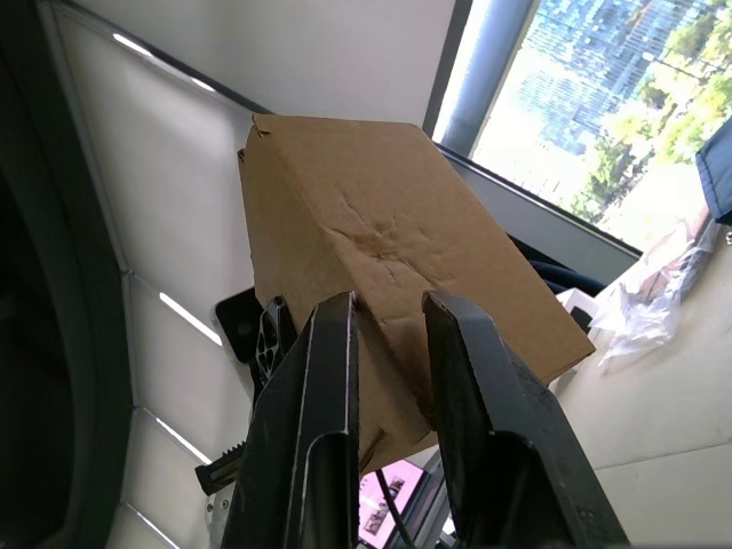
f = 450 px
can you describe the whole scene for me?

a dented cardboard box sits right at the two black jaws, seen at a tilted angle in a room with pale panels. there's a bright window at the upper right looking out on trees and a building, with some crumpled clear plastic below it. a bit of a pink screen or panel and a dark cable show near the bottom.

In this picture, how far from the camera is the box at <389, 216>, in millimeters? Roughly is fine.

approximately 128 mm

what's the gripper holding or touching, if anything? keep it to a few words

a dented brown cardboard box

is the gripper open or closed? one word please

open

